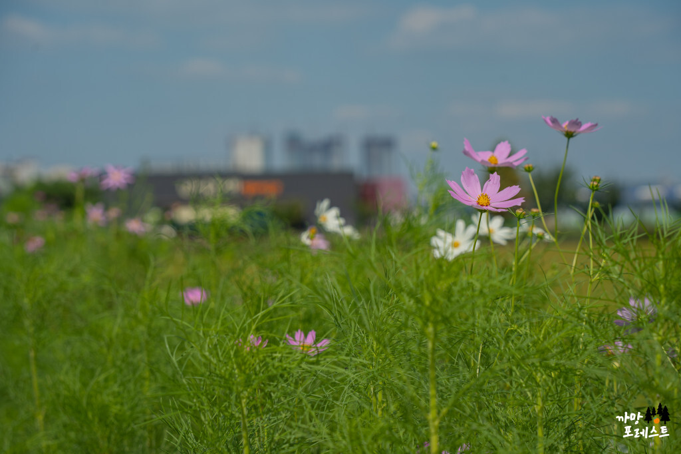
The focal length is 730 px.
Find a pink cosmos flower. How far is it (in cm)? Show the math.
Position in the image: (485, 194)
Edge pixels: (447, 182), (523, 201)
Size in pixels = √((523 − 447)² + (201 − 182)²) = 78 px
True size ≈ 7.1 cm
Depth = focal length × true size ÷ size in pixels = 730 × 7.1 ÷ 78 = 66.4 cm
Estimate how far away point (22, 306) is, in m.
1.076
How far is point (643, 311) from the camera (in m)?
0.616
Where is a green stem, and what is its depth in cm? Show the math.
Position in the image: (34, 371)
Edge pixels: (26, 298), (43, 451)
Size in pixels = √((43 − 26)² + (451 − 298)²) = 154 px
True size ≈ 20.9 cm
Depth = focal length × true size ÷ size in pixels = 730 × 20.9 ÷ 154 = 99.1 cm
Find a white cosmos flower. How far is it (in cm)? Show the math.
Position in the image: (453, 241)
Edge pixels: (432, 251), (475, 231)
Size in pixels = √((475 − 432)² + (251 − 231)²) = 47 px
True size ≈ 5.3 cm
Depth = focal length × true size ÷ size in pixels = 730 × 5.3 ÷ 47 = 82.3 cm
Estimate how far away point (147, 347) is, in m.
0.988
